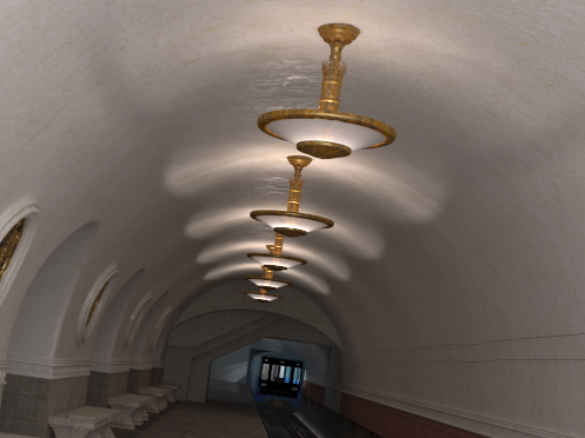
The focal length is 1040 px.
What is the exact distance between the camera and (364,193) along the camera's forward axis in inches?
543

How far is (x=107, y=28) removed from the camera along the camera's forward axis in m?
6.69

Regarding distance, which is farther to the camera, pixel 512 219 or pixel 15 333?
pixel 15 333

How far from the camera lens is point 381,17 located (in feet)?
24.4

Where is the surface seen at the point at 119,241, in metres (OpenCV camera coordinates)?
(-2.28, 0.30, 13.68)

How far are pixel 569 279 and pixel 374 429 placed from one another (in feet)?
48.2

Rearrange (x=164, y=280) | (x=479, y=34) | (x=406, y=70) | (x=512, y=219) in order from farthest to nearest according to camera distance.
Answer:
(x=164, y=280) → (x=512, y=219) → (x=406, y=70) → (x=479, y=34)

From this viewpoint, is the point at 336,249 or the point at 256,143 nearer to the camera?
the point at 256,143

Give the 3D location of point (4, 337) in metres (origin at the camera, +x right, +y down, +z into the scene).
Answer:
(-2.79, 1.14, 9.85)

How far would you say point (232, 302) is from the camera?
31.5 metres

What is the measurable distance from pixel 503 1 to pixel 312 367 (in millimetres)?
39504

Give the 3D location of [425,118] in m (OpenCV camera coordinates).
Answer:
(1.17, -0.88, 9.54)

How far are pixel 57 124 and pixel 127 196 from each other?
4028 mm

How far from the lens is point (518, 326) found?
470 inches

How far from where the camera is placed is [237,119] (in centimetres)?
1049

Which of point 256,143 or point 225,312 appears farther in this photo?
point 225,312

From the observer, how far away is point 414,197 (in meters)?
12.5

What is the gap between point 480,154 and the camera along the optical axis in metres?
9.61

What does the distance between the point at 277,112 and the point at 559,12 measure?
6.48 feet

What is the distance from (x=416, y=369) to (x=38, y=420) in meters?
8.40

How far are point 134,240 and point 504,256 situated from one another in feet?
18.0

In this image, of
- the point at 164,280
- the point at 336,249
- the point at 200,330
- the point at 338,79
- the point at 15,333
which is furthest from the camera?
the point at 200,330

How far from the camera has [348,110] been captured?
33.1 feet
